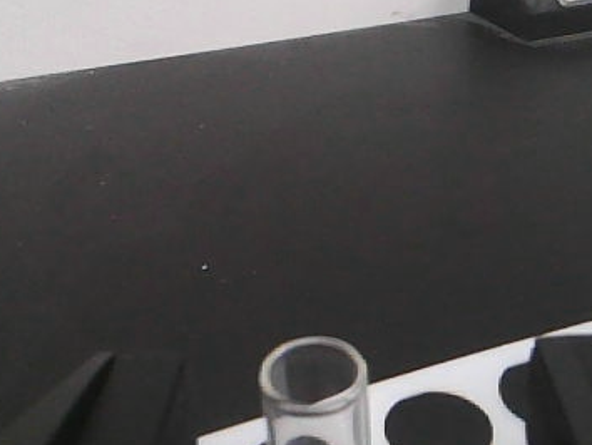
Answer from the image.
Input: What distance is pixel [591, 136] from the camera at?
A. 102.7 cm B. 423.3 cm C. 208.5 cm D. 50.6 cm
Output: D
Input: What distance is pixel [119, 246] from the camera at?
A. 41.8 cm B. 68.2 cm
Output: A
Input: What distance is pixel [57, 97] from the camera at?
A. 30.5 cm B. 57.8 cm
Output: B
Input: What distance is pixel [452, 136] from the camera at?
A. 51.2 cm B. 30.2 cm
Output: A
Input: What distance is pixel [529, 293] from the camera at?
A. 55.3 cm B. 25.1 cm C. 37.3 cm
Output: C
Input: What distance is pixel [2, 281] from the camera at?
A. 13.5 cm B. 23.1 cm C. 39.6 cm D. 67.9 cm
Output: C
